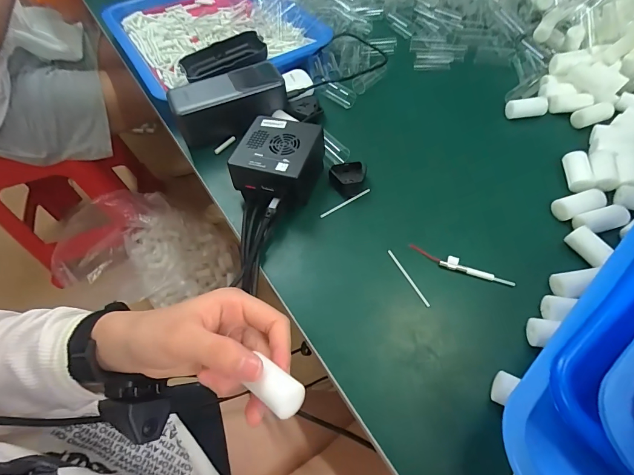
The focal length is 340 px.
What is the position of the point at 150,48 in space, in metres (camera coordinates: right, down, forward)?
(-0.249, -0.284, 0.516)

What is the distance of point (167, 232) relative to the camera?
3.296 feet

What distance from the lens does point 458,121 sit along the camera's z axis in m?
0.43

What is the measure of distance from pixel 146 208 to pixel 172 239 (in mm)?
112

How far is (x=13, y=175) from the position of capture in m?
0.85

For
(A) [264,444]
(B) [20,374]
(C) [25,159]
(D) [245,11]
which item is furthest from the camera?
(C) [25,159]

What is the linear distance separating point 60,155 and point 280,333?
82.5 centimetres

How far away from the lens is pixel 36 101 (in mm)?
763

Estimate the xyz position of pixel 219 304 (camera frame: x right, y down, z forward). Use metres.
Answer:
(-0.065, 0.045, 0.232)

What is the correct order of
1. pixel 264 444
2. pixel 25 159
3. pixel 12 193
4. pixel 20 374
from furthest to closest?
pixel 12 193 → pixel 25 159 → pixel 264 444 → pixel 20 374

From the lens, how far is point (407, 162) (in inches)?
17.72

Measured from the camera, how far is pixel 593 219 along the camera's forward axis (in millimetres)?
305

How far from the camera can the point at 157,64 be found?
0.50m

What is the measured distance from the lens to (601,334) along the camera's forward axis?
0.20 metres

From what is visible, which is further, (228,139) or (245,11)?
(245,11)

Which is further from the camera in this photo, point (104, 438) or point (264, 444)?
point (264, 444)

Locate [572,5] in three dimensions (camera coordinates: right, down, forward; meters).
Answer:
(0.344, -0.312, 0.464)

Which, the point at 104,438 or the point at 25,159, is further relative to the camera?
the point at 25,159

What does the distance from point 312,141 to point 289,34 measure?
0.28 m

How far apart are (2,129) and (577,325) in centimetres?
101.3

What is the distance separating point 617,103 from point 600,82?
0.101ft

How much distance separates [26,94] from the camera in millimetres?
756

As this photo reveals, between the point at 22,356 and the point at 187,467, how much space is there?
18.3cm
